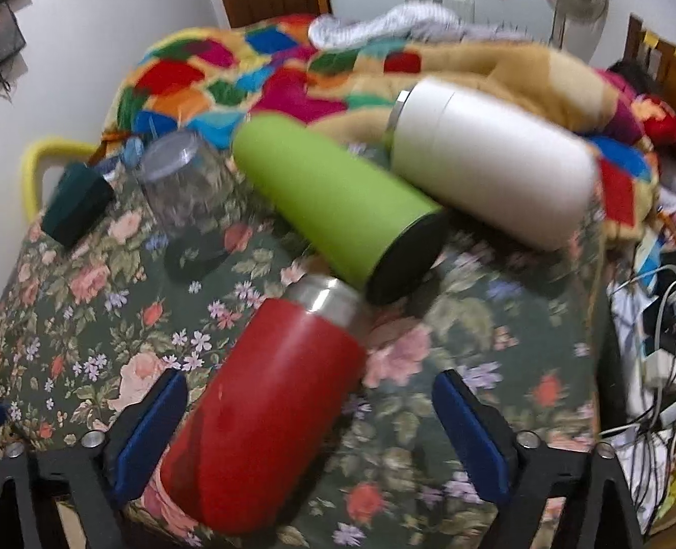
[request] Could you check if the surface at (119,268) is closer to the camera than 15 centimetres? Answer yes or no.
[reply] no
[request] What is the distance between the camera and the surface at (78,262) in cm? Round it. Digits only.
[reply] 26
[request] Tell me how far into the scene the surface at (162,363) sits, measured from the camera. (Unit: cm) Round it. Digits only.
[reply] 19
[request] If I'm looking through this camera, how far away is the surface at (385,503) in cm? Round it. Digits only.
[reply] 13
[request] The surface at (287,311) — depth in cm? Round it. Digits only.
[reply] 13
